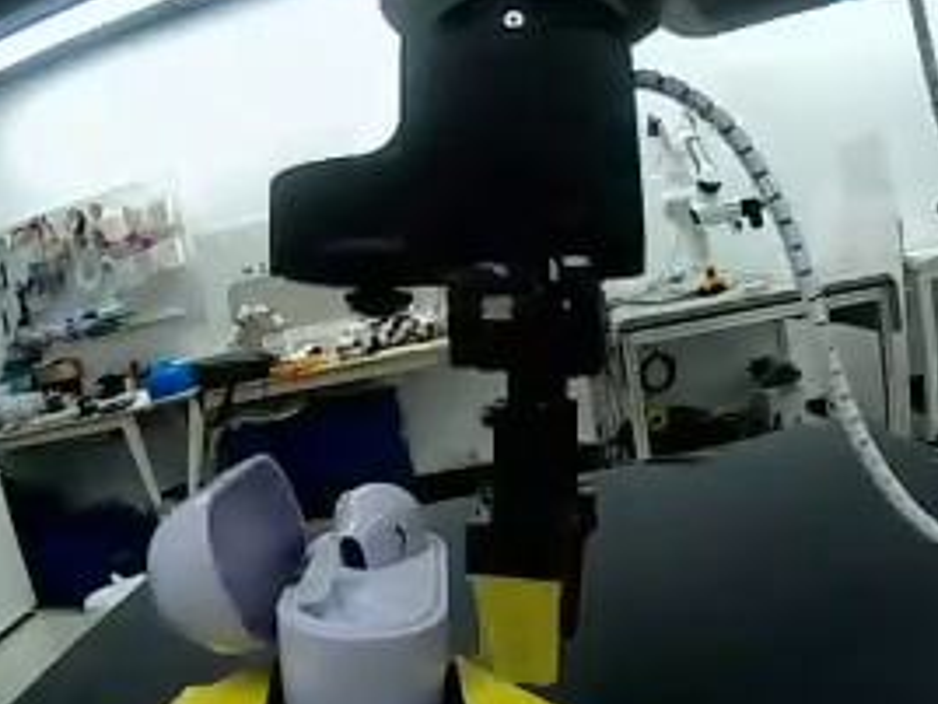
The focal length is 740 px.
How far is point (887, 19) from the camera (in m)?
2.50
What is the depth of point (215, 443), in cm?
282.7
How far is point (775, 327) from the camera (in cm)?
284.3
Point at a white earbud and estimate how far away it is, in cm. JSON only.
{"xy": [376, 520], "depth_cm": 11.4}
